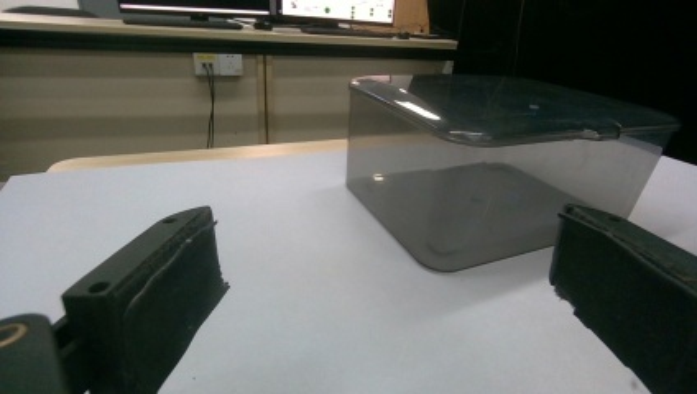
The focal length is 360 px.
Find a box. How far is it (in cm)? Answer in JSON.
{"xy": [493, 173], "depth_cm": 21.6}
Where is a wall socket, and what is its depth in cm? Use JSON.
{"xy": [219, 64], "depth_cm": 130.4}
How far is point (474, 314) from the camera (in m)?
0.22
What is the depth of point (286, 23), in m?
1.67
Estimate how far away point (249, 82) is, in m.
1.41
